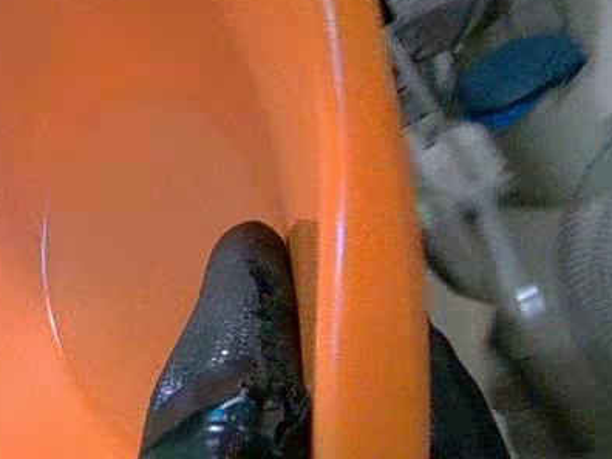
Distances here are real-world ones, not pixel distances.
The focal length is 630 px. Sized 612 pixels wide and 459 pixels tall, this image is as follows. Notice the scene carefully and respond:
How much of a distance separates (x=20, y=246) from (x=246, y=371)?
13.3cm

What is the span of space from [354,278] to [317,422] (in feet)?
0.04

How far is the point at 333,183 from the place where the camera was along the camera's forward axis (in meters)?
0.06

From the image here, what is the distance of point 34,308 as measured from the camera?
0.565 feet

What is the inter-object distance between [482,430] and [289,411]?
22 mm

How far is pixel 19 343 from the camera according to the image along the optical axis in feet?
0.57

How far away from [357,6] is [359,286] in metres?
0.03

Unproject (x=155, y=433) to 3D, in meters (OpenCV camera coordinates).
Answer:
(-0.016, 0.021, 0.065)

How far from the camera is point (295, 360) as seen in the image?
67mm

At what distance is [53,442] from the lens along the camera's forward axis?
0.552 ft

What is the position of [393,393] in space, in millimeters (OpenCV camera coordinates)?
(8, 15, 59)

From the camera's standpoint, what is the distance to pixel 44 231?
0.17 metres

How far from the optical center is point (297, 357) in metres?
0.07

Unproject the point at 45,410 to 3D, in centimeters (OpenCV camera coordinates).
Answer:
(-7.2, 5.0, 17.0)

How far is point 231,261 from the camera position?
7.7cm

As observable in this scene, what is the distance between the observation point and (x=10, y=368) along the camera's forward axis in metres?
0.17

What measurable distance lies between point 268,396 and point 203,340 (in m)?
0.01
